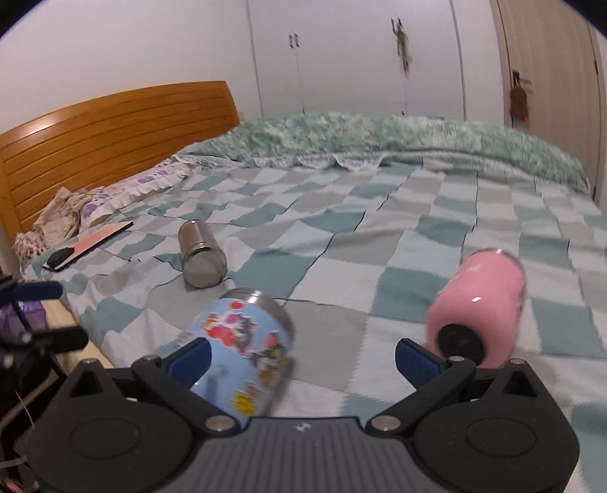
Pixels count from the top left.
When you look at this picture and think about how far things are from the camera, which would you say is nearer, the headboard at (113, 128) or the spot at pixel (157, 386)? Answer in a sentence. Depth-wise, of the headboard at (113, 128) and the spot at pixel (157, 386), the nearer is the spot at pixel (157, 386).
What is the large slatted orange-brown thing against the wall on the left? A wooden headboard
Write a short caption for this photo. A robot gripper faces a pink, a blue and a metallic container lying on a checkered bed.
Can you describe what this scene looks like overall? A bedroom is seen from behind a dark gripper with blue pads on its fingers. Three cylindrical containers lie on a bed with a checkered cover, and a folded green patterned blanket lies across the far side. White cupboards and a door stand in the background.
